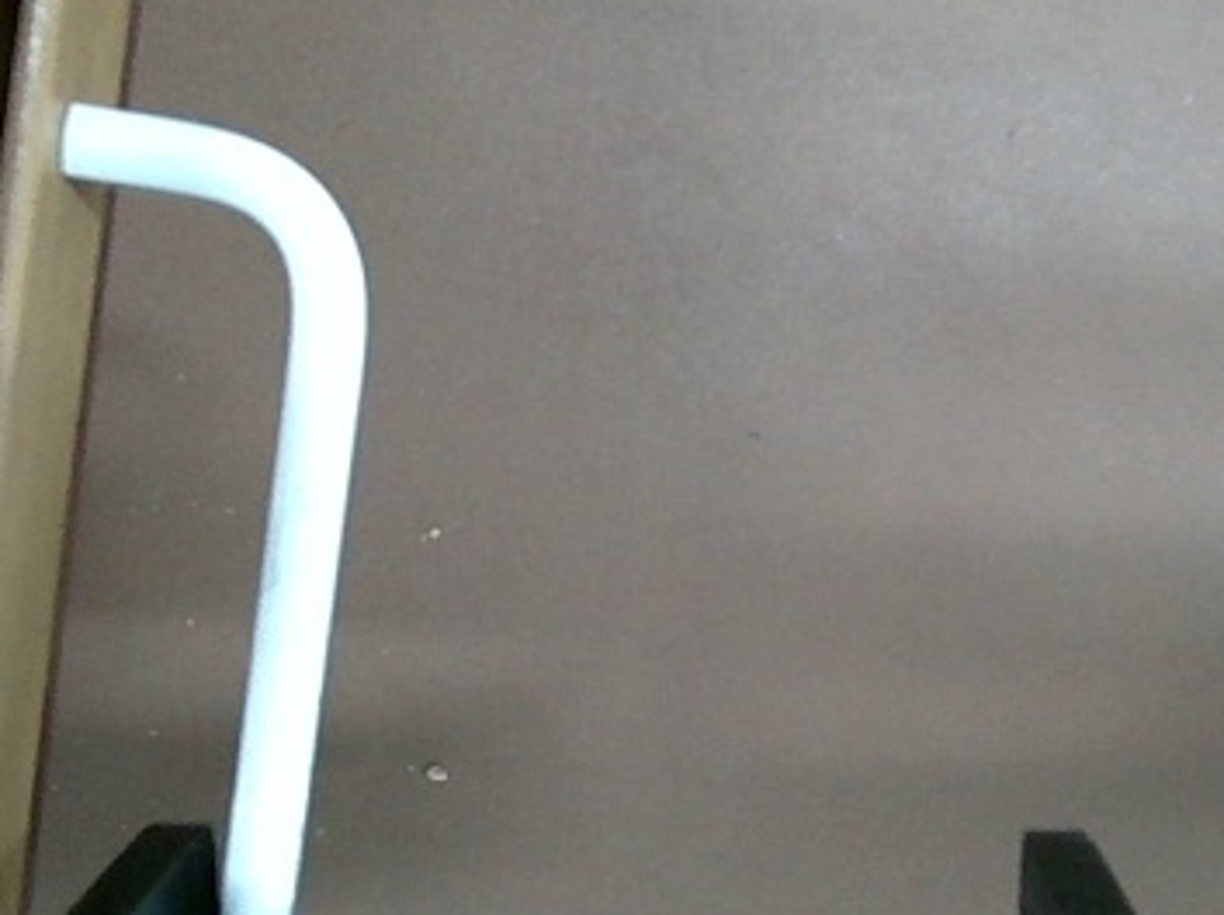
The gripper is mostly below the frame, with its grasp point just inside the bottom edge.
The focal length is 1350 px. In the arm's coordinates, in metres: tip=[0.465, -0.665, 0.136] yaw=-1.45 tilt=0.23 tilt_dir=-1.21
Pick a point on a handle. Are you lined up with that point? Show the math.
Handle: at (296, 584)
Where the gripper would land: (523, 644)
Gap right in the picture ≈ -0.035 m
Gap up in the picture ≈ 0.046 m
Picture right, in the arm's axes = (cos(yaw), sin(yaw)) = (cos(-1.45), sin(-1.45)) = (0.121, -0.993)
Picture up, in the arm's axes = (-sin(yaw), cos(yaw)) = (0.993, 0.121)
Move = gap right × picture right + gap up × picture up = -0.035 × (0.121, -0.993) + 0.046 × (0.993, 0.121) = (0.041, 0.040) m
Goal = tip + move = (0.465, -0.665) + (0.041, 0.040) = (0.506, -0.625) m
Length of the move = √(0.041² + 0.040²) = 0.057 m
Lined up (within 0.02 m)? 0.057 ≥ 0.02, so no
